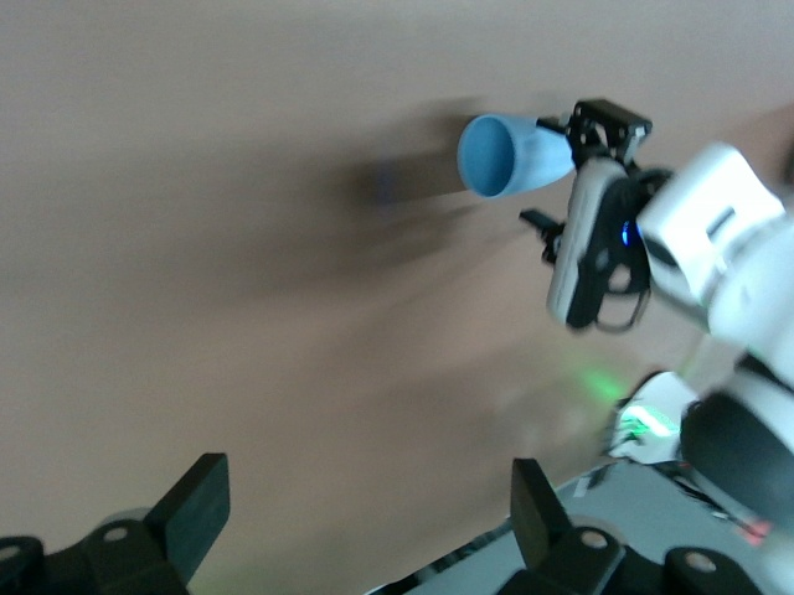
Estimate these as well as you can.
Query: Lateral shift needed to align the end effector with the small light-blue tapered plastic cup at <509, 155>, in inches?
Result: My estimate is 4.2 inches right.
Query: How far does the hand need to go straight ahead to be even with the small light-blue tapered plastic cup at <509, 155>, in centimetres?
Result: Estimated 28.5 centimetres.
